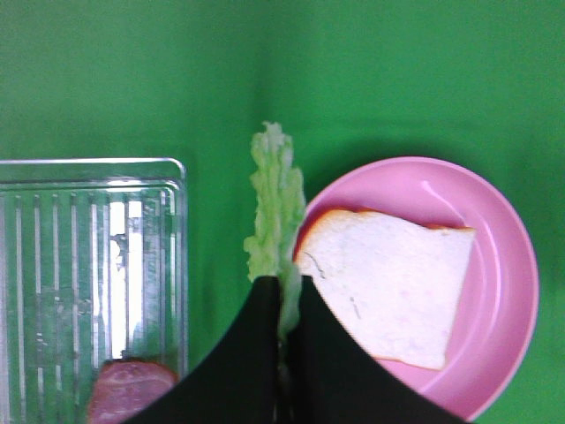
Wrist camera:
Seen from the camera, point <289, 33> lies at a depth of 32 centimetres.
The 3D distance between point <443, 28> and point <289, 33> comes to 12 centimetres.
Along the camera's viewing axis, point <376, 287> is 31 centimetres out.
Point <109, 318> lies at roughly 30 centimetres from the camera.
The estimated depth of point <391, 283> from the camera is 31 centimetres.
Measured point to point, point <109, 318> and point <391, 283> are 20 centimetres apart.
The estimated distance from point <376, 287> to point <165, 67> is 21 centimetres.
